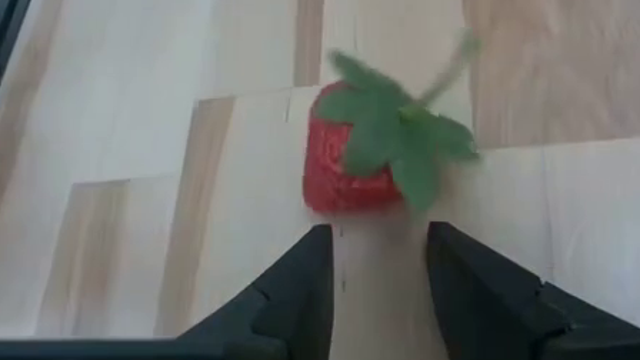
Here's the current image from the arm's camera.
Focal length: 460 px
Quick check: how far is pixel (x=525, y=150) from the strawberry at (x=357, y=159)?
Answer:
about 4.2 cm
Quick check: how far is pixel (x=589, y=90) from pixel (x=173, y=100)?
Answer:
about 12.5 cm
Quick check: how far is pixel (x=403, y=72) from pixel (x=185, y=179)?
Answer:
about 7.4 cm
